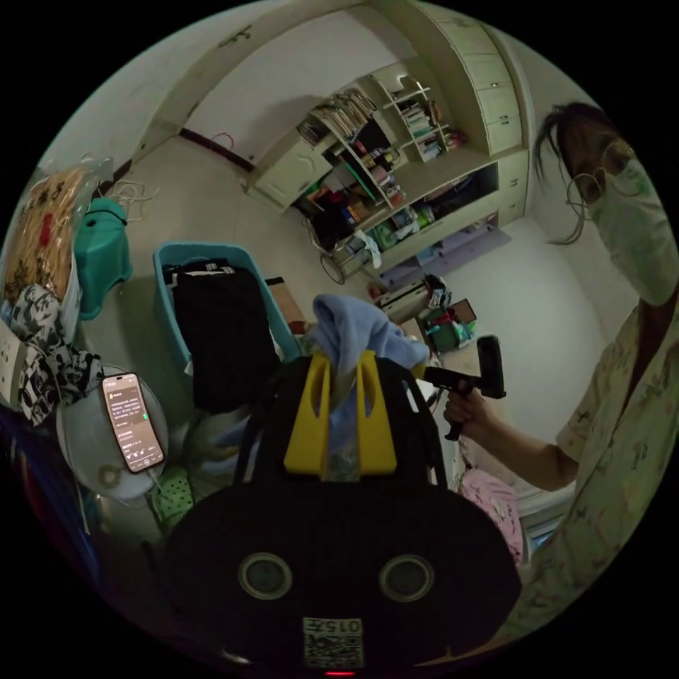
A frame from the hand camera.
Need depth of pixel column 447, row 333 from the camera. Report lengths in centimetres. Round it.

303 cm

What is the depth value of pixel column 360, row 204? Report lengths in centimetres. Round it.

254 cm

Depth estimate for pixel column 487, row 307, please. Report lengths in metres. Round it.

2.92 m

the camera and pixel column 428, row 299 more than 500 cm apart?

no

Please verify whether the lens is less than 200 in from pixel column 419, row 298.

yes

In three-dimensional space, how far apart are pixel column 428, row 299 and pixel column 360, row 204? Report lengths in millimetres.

1910 mm

